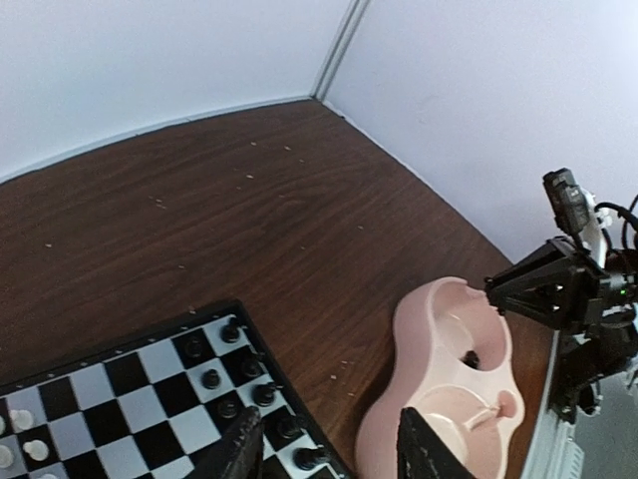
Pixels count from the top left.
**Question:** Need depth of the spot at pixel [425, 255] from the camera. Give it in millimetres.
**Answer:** I'd say 495 millimetres.

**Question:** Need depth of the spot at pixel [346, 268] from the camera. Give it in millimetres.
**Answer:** I'd say 416 millimetres.

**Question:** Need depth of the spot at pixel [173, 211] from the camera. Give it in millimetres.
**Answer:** I'd say 368 millimetres.

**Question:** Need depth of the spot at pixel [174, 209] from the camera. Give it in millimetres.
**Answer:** I'd say 370 millimetres.

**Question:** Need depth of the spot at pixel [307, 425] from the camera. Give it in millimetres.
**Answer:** I'd say 258 millimetres.

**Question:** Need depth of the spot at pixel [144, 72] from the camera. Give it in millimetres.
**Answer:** I'd say 385 millimetres.

